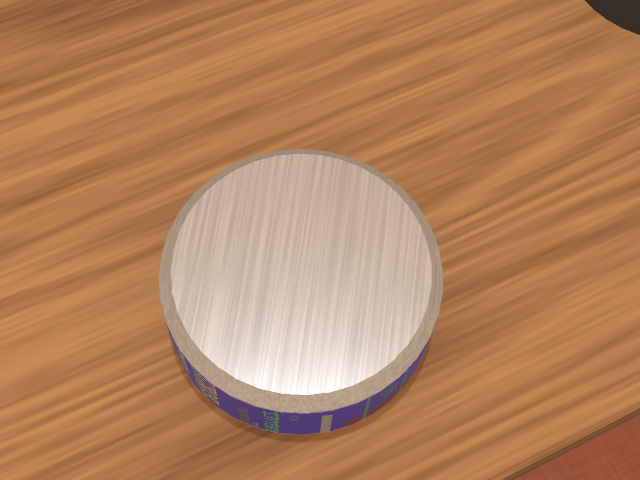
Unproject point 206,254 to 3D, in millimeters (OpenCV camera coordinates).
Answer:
(-34, 4, 287)

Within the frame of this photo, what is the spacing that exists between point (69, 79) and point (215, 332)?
0.421 feet

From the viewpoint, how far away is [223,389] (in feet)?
0.900

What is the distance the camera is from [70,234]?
0.327 meters

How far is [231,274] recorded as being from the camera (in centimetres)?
28.5

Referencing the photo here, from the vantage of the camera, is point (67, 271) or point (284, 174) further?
point (67, 271)

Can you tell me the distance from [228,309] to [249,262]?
1.6cm

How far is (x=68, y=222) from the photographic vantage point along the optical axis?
32.8cm

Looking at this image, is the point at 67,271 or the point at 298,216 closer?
the point at 298,216

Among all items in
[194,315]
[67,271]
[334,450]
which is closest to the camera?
[194,315]

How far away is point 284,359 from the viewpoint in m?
0.275

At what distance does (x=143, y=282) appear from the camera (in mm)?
320

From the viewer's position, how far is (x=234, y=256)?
0.287 metres

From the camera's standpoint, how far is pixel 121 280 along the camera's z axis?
0.320 metres

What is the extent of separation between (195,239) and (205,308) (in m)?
0.022

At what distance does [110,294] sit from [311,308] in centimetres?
7.6

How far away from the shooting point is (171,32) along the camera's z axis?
0.362 metres

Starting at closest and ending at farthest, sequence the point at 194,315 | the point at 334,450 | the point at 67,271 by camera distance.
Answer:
the point at 194,315, the point at 334,450, the point at 67,271

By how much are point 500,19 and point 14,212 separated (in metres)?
0.192

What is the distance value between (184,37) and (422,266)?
13.7 cm

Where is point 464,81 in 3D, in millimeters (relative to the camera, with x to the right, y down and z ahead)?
(53, -58, 357)

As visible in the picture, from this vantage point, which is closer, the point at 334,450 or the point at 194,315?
the point at 194,315

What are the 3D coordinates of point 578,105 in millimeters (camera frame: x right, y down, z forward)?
(94, -49, 354)
